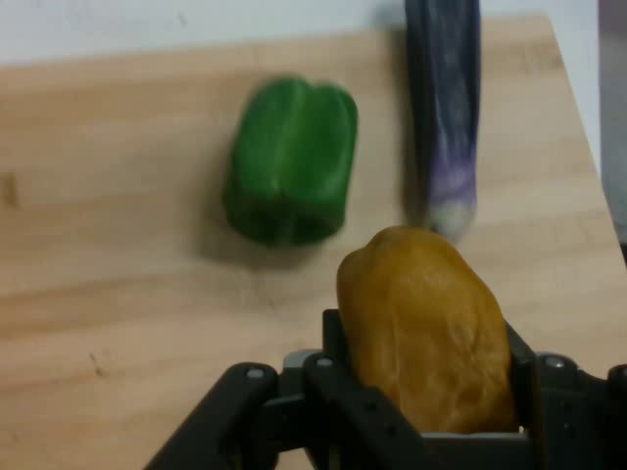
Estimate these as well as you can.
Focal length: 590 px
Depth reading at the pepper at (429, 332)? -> roughly 14.0 centimetres
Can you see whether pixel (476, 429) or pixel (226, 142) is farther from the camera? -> pixel (226, 142)
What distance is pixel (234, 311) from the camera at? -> roughly 31.9 centimetres
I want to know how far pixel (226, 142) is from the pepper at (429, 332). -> roughly 23.2 centimetres
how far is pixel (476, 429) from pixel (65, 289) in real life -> roughly 25.1 centimetres
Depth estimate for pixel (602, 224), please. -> roughly 34.8 centimetres
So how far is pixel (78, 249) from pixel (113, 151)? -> roughly 5.9 centimetres
